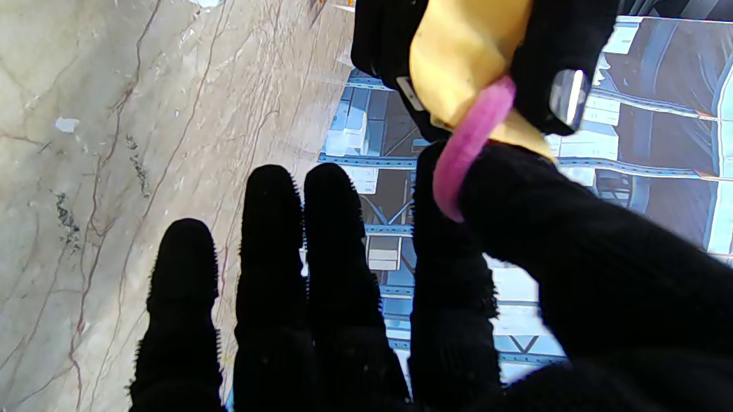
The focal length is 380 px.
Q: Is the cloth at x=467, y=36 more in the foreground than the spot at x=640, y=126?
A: Yes
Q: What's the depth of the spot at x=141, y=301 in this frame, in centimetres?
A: It's 25.4 cm away.
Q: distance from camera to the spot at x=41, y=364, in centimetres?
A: Estimated at 18.2 cm.
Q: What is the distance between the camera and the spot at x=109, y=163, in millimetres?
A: 203 mm, roughly.
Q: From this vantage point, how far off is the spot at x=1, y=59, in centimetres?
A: Depth: 13.7 cm.
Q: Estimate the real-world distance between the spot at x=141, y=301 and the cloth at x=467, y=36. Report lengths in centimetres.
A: I get 25.8 cm.
